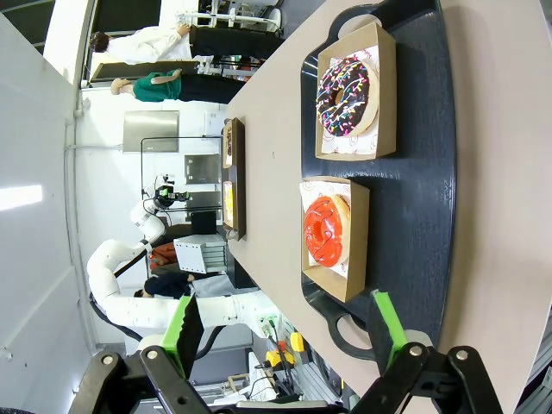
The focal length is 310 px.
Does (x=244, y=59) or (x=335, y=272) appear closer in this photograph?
(x=335, y=272)

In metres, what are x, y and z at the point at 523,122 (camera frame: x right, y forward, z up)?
(0.180, 0.170, 0.067)

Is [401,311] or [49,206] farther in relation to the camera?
[49,206]

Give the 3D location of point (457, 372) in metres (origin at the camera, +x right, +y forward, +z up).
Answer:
(0.057, 0.078, -0.050)

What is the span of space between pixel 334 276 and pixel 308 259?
80 millimetres

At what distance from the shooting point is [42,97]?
100.82 inches

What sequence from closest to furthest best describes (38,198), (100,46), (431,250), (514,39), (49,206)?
(514,39) < (431,250) < (100,46) < (38,198) < (49,206)

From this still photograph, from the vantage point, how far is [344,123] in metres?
0.326

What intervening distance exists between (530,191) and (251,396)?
1.333 m

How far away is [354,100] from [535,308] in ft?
0.849

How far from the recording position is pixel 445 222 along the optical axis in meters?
0.251

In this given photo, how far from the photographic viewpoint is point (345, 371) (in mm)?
433

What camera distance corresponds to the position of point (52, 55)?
2.976 metres

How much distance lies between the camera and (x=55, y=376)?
243.0 centimetres

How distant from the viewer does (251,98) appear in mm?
834

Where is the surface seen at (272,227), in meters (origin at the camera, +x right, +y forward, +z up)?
(-0.011, 0.723, -0.030)

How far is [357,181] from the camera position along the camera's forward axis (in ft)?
1.246

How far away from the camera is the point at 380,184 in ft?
1.108

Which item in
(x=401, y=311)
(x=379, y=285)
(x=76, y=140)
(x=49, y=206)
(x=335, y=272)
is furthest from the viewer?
(x=76, y=140)

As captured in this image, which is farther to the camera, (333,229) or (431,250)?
(333,229)

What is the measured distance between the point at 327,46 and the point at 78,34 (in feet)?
14.265

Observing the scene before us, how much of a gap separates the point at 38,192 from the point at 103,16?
2.610 metres

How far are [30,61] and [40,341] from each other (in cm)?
278.1
